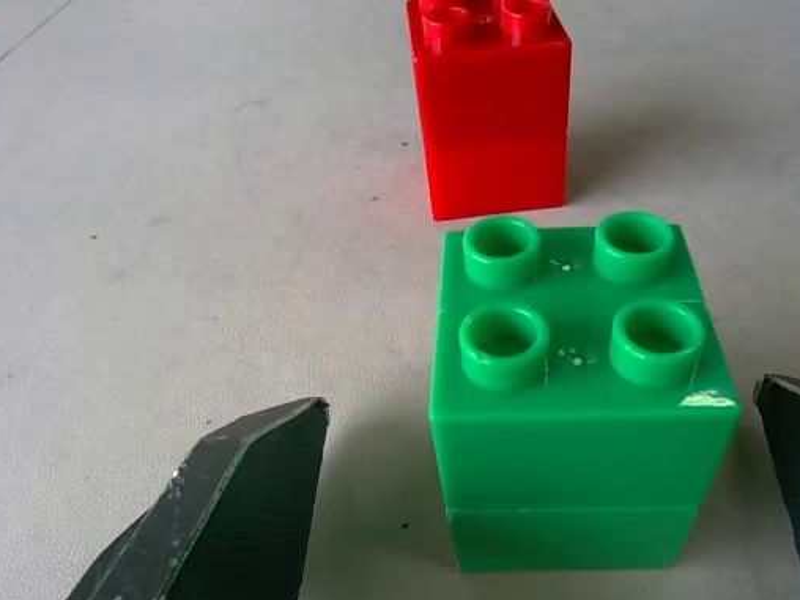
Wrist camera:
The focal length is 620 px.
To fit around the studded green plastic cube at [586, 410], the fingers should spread 0.03 metres.
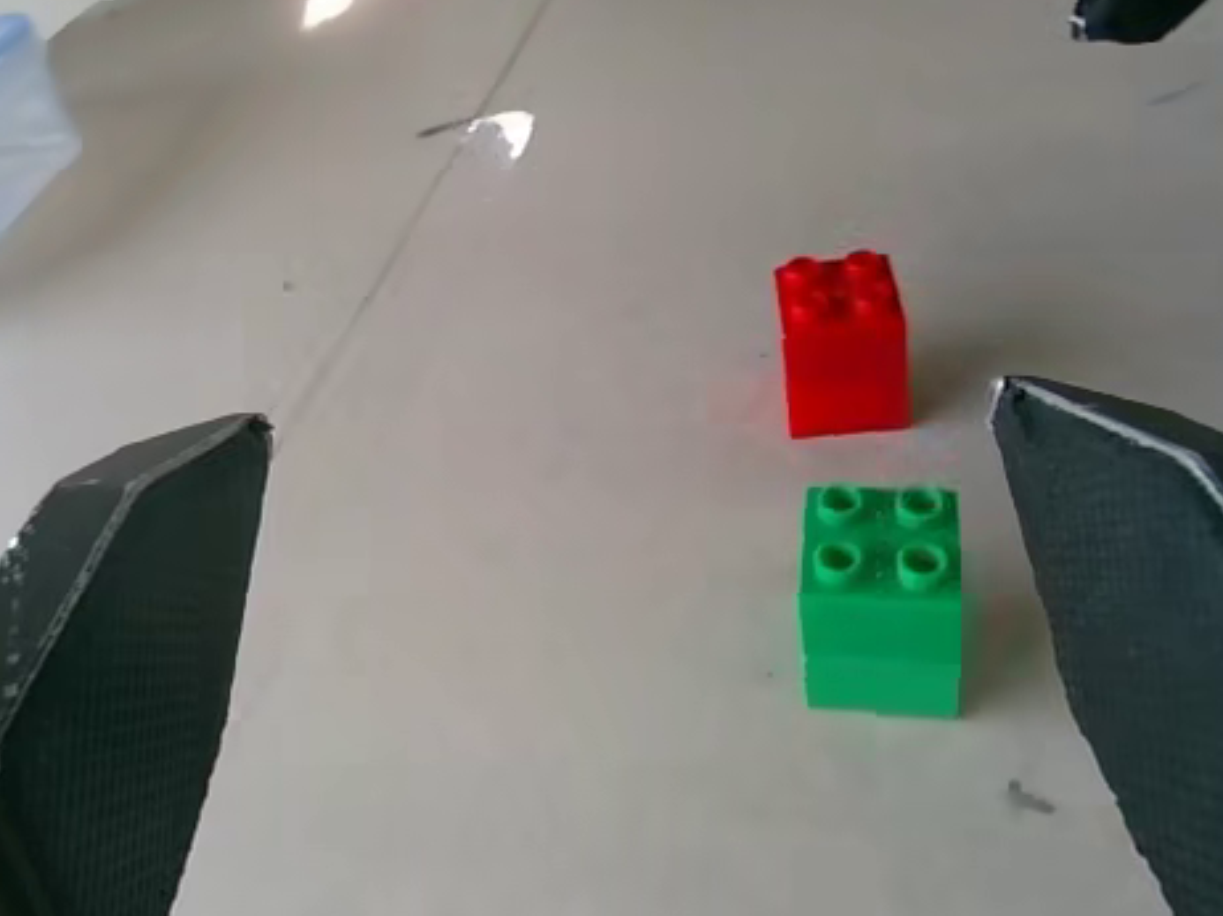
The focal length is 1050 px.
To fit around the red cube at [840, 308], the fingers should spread 0.03 metres.
